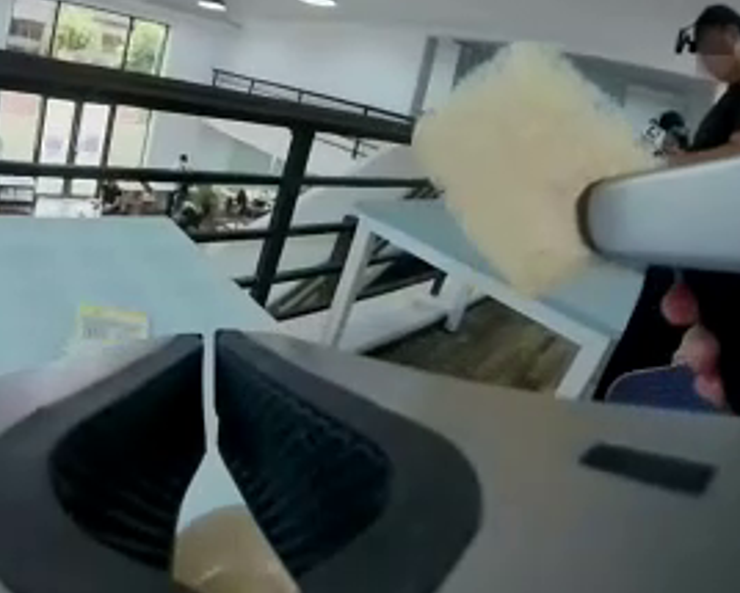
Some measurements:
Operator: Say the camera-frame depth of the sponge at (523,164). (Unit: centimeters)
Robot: 14.7 centimeters
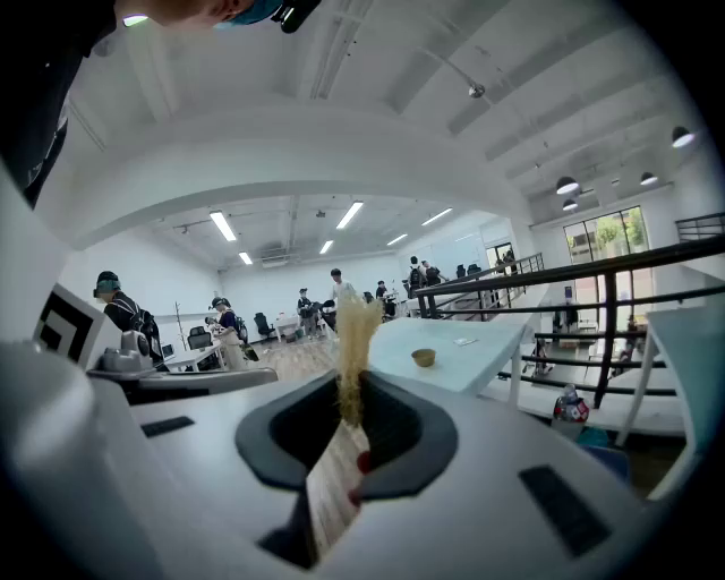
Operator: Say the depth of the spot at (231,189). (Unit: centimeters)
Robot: 107.6 centimeters
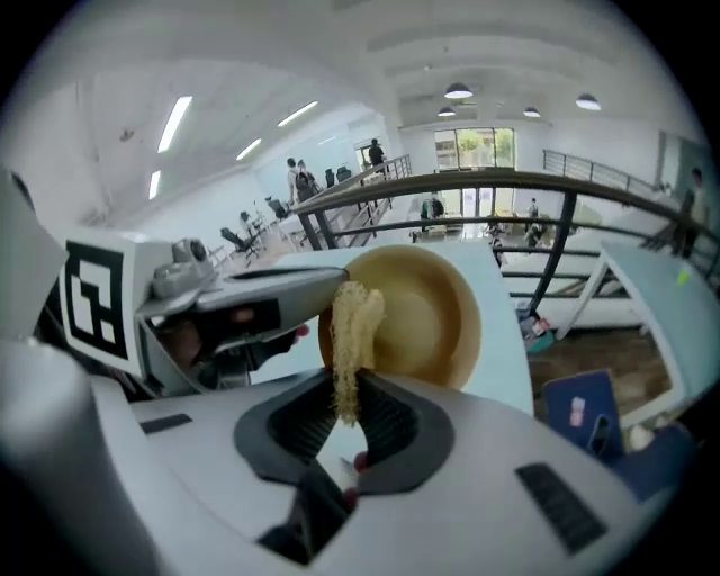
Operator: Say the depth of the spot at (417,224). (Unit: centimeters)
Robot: 84.5 centimeters
